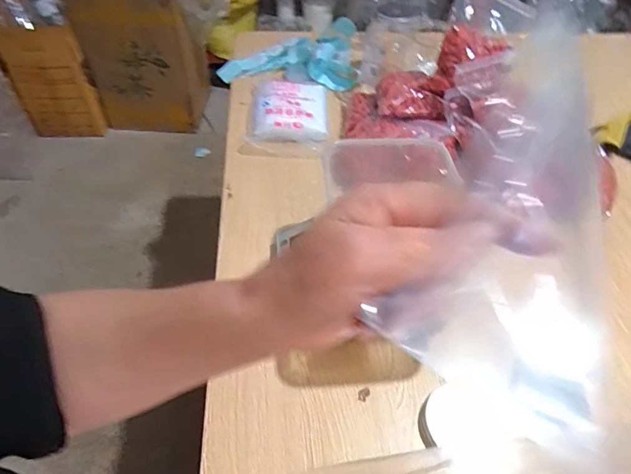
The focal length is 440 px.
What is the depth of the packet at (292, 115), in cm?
96.0
